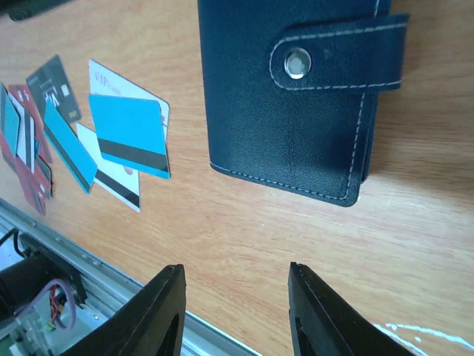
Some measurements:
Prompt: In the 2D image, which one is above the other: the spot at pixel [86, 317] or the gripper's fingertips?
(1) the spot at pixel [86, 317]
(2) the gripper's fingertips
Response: 2

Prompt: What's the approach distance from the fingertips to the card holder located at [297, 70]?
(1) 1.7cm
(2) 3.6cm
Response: 2

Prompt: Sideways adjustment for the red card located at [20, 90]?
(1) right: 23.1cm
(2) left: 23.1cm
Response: 2

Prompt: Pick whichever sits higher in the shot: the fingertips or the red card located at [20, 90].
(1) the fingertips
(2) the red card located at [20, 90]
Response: 2

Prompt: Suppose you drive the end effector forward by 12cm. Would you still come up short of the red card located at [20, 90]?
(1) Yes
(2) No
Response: 1

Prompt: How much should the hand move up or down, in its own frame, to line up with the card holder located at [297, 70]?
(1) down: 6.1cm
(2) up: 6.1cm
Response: 2

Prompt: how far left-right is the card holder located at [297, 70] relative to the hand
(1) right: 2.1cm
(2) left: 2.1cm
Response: 1

